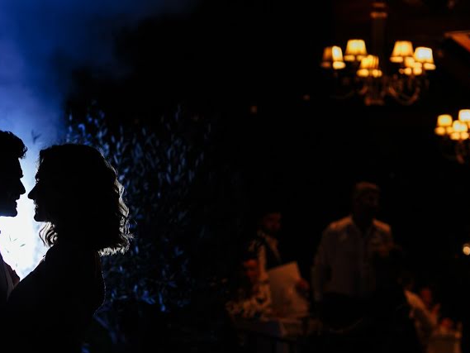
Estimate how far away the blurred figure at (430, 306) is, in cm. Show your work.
Edge pixels: (422, 287), (438, 322)
Actual size ≈ 37.5 cm
Size in the image = sqrt((438 - 422)^2 + (322 - 287)^2) = 38 px
Focal length ≈ 1100 px
Distance from the camera = focal length * actual size / size in the image = 1100 * 37.5 / 38 = 1085.5 cm
